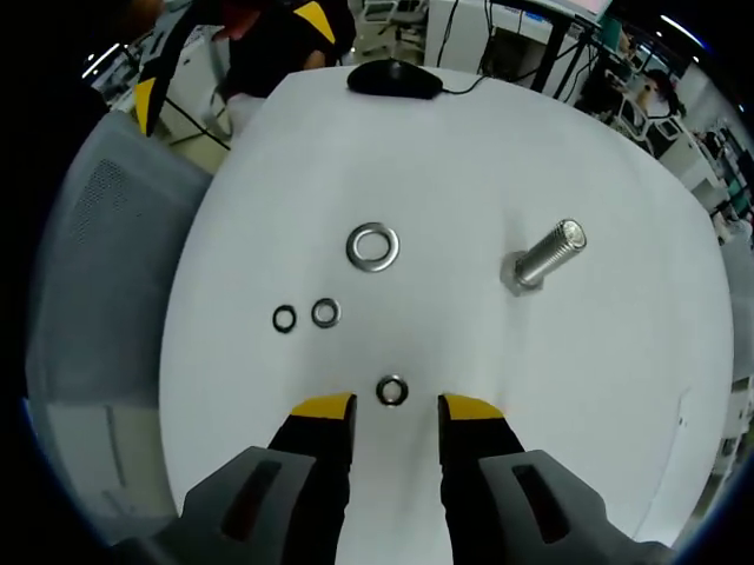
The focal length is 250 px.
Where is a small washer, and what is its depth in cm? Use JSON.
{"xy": [323, 303], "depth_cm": 15.3}
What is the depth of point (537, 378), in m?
0.134
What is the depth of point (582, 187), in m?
0.181
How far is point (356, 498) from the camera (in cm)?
11.5
